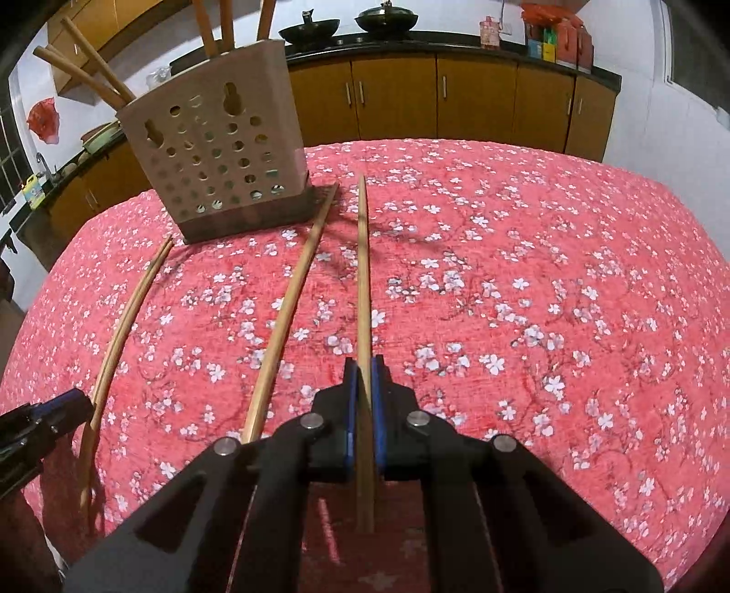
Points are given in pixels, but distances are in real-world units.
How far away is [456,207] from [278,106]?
5.97 inches

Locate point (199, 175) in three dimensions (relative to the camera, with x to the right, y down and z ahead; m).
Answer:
(-0.125, -0.092, 0.172)

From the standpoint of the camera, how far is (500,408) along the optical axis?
0.11 meters

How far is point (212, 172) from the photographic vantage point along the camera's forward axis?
0.562 feet

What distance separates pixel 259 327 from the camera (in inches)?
5.97

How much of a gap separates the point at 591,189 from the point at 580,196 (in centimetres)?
4.3

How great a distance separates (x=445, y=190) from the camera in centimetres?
22.5

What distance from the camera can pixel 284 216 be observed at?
8.30 inches

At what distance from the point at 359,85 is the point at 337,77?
4.22 inches

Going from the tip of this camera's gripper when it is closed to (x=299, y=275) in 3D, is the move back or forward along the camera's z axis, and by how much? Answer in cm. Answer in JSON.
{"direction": "forward", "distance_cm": 4.0}

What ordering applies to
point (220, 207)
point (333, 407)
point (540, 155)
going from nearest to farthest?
1. point (333, 407)
2. point (220, 207)
3. point (540, 155)

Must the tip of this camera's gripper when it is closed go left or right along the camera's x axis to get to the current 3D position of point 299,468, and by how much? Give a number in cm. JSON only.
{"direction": "left", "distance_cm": 1.7}

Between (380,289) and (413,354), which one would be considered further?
(380,289)

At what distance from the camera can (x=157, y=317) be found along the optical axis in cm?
16.5

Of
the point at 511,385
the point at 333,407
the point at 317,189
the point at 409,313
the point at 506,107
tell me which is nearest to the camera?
the point at 333,407

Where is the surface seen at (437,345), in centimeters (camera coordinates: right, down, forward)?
(3.6, 2.4, 13.4)

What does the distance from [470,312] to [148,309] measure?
0.747 ft

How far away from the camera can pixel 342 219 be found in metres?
0.21

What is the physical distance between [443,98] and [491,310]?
1309mm

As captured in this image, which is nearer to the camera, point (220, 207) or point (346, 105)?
point (220, 207)

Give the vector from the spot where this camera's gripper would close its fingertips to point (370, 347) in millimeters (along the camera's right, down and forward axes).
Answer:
(2, -12, 8)

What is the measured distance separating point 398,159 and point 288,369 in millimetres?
241

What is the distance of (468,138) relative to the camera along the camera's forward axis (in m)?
1.18

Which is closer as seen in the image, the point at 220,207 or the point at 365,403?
the point at 365,403

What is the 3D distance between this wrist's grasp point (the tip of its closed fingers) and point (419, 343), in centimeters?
3.1

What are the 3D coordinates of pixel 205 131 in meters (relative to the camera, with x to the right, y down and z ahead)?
(-0.108, -0.113, 0.144)

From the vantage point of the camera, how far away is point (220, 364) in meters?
0.14
